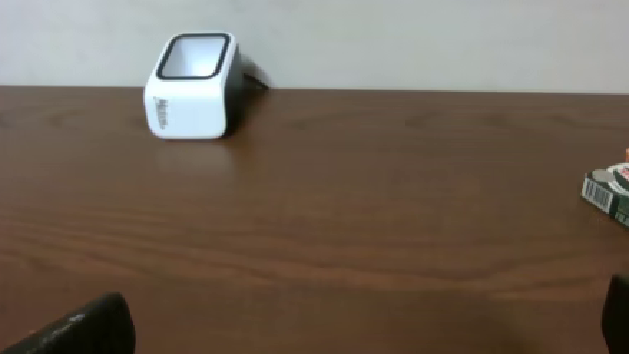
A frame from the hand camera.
[INFO] distant one of the spot at pixel x=353, y=348, the spot at pixel x=152, y=48: The spot at pixel x=152, y=48.
[INFO] closer to camera (the spot at pixel x=199, y=40 vs the spot at pixel x=76, y=82): The spot at pixel x=199, y=40.
[INFO] the spot at pixel x=162, y=92 distance from the spot at pixel x=262, y=135: 11.4 cm.
[INFO] nearer to lens (the spot at pixel x=380, y=202 / the spot at pixel x=162, y=92): The spot at pixel x=380, y=202.
[INFO] the spot at pixel x=262, y=135 z-depth: 53.0 cm.
